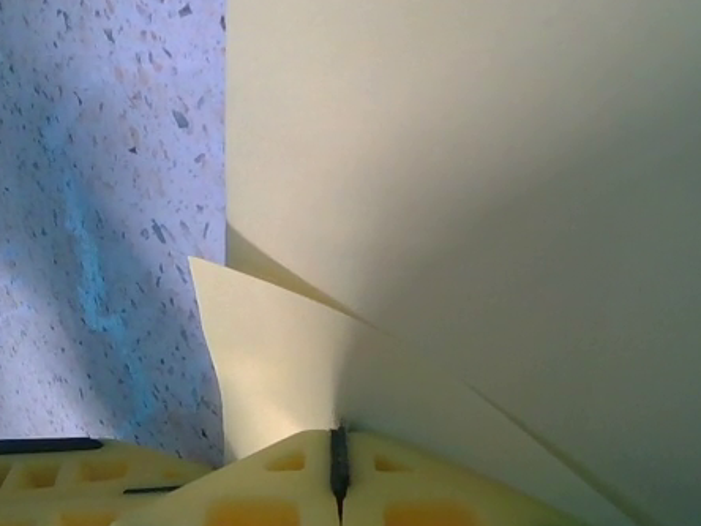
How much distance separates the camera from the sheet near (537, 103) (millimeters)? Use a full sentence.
Relative to the camera, the sheet near (537, 103) sits at a depth of 56 millimeters.
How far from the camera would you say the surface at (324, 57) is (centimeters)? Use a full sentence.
The depth of the surface at (324, 57) is 7.3 centimeters.
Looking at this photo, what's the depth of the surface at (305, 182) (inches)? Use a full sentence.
The surface at (305, 182) lies at roughly 3.3 inches from the camera.
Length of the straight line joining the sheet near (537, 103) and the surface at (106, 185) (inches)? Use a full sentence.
The Euclidean distance from the sheet near (537, 103) to the surface at (106, 185) measures 3.9 inches.
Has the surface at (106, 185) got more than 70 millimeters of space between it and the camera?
yes
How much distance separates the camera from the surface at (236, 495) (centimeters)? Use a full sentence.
The camera sees the surface at (236, 495) at a depth of 7.2 centimeters.
